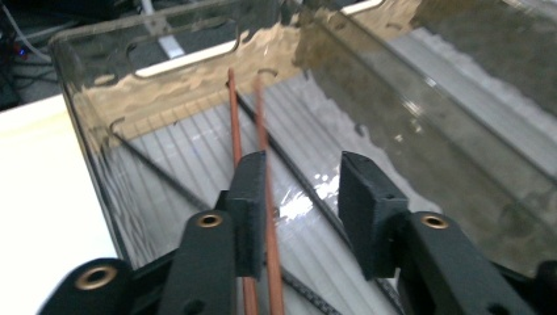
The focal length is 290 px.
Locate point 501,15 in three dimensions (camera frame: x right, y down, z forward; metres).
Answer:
(0.194, -0.124, 0.247)

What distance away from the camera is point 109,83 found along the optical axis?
7.66 inches

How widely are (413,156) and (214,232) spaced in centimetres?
14.0

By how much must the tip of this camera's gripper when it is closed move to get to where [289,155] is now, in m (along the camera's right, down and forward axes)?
(-0.001, -0.009, 0.103)

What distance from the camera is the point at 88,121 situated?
0.150 m

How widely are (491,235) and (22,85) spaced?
1.462 metres

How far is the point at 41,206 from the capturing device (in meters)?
0.183

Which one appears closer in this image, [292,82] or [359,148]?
[359,148]

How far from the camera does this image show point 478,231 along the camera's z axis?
150mm

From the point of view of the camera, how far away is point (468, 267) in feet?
0.177

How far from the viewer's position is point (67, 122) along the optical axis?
222mm

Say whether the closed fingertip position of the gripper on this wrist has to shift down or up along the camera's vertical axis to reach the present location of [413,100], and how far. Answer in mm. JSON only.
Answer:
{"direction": "up", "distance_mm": 43}

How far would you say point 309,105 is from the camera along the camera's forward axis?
242mm

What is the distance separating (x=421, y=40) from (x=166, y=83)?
0.276 meters

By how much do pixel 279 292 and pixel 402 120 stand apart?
121 millimetres

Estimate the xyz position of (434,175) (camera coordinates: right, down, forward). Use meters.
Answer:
(0.088, 0.010, 0.160)

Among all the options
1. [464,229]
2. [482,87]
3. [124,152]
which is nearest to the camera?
[464,229]

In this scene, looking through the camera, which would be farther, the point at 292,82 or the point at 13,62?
the point at 13,62

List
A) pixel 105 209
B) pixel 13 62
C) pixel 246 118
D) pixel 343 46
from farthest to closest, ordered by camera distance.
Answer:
pixel 13 62, pixel 246 118, pixel 343 46, pixel 105 209

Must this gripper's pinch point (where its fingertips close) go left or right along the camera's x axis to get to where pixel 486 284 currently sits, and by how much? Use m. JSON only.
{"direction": "right", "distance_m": 0.027}

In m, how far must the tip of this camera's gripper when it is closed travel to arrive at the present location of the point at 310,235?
0.085

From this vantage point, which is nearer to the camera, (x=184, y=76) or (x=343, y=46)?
(x=343, y=46)

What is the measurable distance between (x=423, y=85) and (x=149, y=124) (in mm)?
195

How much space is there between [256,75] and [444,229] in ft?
0.724

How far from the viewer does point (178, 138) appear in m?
0.216

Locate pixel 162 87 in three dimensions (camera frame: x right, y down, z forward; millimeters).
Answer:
(-90, -54, 220)

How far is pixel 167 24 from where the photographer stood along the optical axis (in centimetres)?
18.4
